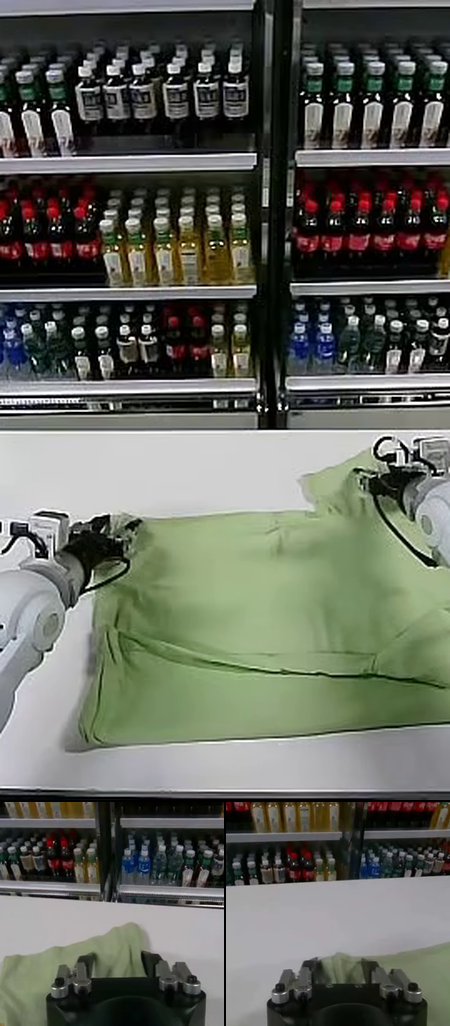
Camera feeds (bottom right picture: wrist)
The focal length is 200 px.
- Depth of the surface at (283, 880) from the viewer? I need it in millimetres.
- About 1106 millimetres.
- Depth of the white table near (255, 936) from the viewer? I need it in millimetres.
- About 268 millimetres.
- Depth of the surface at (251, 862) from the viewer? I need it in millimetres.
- About 1039 millimetres.
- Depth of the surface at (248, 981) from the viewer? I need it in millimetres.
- About 211 millimetres.
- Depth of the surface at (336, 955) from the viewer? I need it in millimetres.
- About 249 millimetres.
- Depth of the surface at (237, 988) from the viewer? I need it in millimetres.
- About 202 millimetres.
